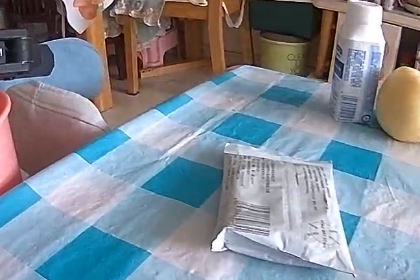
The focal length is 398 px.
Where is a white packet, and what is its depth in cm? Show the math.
Pixel: (281, 207)
Opposite edges: (220, 197), (341, 214)
Size in pixels = √((341 - 220)² + (214 - 197)²) = 122 px
Physical size ≈ 8.6 cm
Depth = focal length · physical size / size in pixels = 398 · 8.6 / 122 = 28.1 cm
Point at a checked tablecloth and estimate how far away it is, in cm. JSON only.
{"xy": [96, 262], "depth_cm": 24.9}
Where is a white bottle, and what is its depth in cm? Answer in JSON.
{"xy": [355, 67], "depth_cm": 38.1}
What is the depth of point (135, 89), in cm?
166.7
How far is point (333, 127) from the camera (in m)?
0.41
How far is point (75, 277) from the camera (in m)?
0.24
